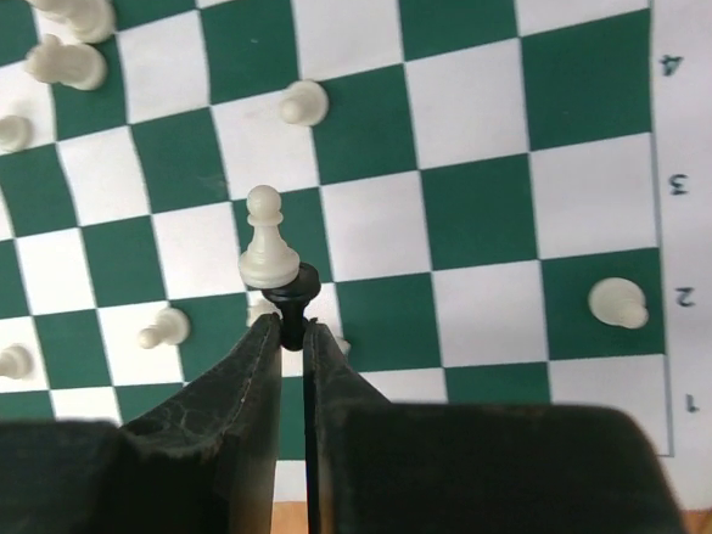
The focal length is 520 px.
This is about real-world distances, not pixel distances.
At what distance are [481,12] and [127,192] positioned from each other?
151 mm

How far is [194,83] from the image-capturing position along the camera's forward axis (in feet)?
0.650

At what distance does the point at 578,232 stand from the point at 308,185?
0.096m

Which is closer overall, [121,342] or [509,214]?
[509,214]

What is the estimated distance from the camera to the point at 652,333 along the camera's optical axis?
0.184m

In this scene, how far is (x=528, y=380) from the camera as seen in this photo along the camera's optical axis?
0.638 ft

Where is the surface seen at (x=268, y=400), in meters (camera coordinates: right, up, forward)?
(-0.020, -0.030, 0.116)

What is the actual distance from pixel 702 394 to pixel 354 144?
14.7cm

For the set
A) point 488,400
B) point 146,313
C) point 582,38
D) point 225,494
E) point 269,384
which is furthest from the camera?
point 146,313

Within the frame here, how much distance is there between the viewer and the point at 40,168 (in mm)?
218

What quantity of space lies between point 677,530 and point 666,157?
0.562 ft

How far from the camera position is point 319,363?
10.5 centimetres

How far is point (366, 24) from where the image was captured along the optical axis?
18.3 centimetres

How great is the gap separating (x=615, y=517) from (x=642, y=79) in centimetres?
17.5

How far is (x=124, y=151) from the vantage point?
0.685 feet

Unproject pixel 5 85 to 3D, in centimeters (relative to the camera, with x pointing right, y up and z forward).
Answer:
(-15.3, 7.9, 21.5)

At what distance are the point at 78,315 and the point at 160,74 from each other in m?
0.113

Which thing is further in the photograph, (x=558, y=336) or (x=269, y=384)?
(x=558, y=336)

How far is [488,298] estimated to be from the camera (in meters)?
0.192

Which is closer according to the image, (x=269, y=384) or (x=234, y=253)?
(x=269, y=384)

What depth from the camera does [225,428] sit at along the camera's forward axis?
7.2 cm

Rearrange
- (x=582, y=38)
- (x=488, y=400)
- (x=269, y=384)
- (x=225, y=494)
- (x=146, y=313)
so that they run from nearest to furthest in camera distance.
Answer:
1. (x=225, y=494)
2. (x=269, y=384)
3. (x=582, y=38)
4. (x=488, y=400)
5. (x=146, y=313)

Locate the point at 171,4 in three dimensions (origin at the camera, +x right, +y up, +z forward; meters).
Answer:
(-0.071, 0.101, 0.195)
